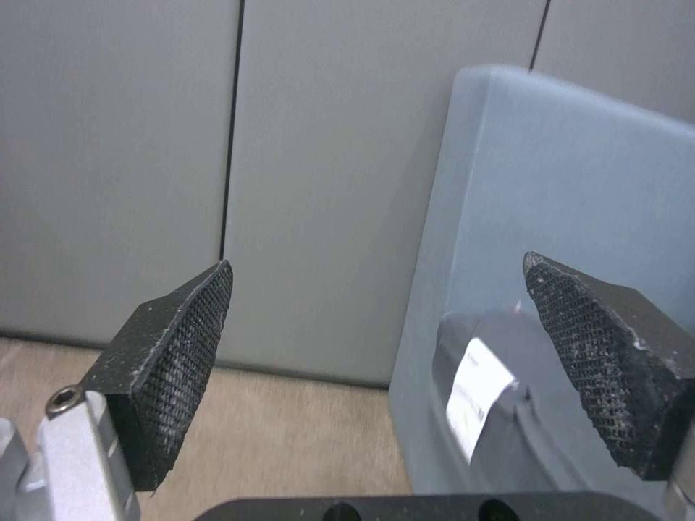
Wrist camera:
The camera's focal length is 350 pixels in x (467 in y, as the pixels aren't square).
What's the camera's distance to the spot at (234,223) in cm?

71.1 centimetres.

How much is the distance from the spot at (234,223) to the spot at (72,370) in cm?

38.3 centimetres.

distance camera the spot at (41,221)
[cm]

66.5 centimetres.

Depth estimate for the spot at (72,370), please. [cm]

68.4 centimetres.

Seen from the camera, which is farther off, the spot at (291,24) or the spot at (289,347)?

The spot at (289,347).

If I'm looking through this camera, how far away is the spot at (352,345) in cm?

82.2 centimetres.

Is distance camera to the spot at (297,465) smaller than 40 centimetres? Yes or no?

No.

